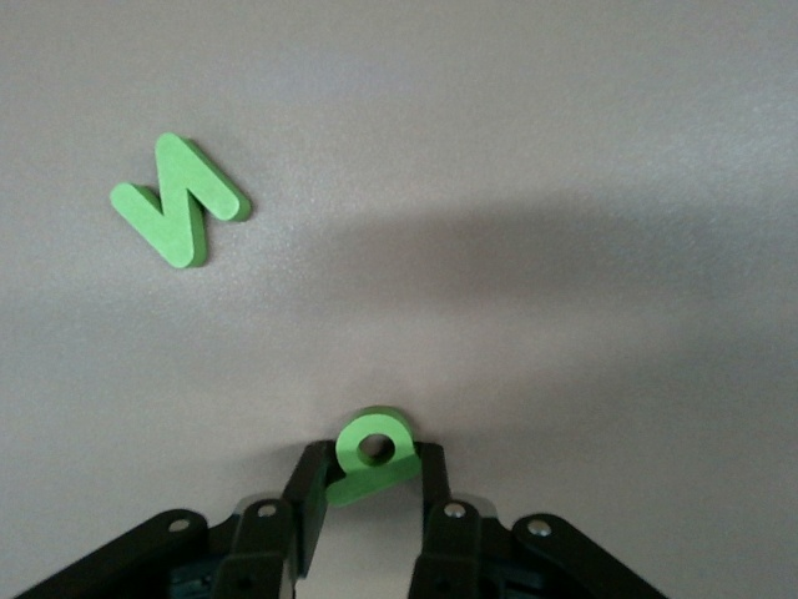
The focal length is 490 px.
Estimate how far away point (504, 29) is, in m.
0.14
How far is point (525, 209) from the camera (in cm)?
14.5
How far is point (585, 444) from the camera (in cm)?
15.3
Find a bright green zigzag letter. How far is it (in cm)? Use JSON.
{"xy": [170, 224], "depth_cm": 14.4}
